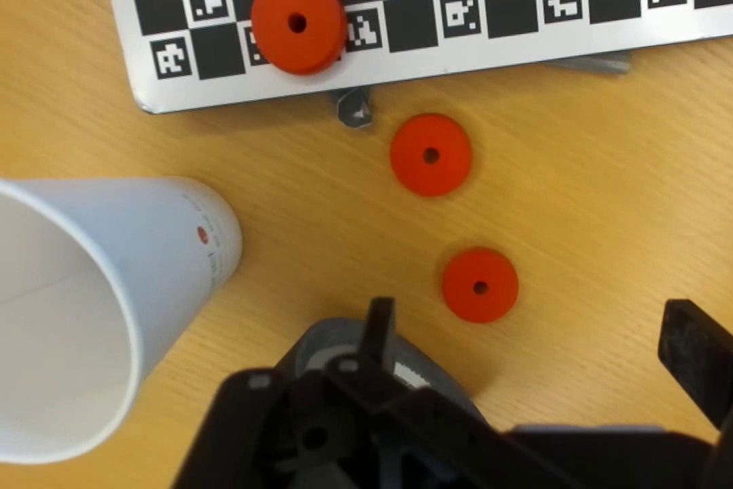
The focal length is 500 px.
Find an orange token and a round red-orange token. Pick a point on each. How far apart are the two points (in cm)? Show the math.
Orange token: at (480, 279), depth ≈ 23.8 cm
Round red-orange token: at (429, 151), depth ≈ 22.4 cm
Gap in the image plane ≈ 6.3 cm
Depth gap = 23.8 - 22.4 = 1.4 cm
Total distance = √(gap in the image plane² + depth gap²) = √(6.3² + 1.4²) = 6.5 cm
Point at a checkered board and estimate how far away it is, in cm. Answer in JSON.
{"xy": [197, 65], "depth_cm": 20.4}
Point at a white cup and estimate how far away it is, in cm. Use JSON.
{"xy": [122, 246], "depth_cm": 14.5}
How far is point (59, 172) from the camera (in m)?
0.238
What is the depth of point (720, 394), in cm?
12.8
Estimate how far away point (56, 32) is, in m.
0.221
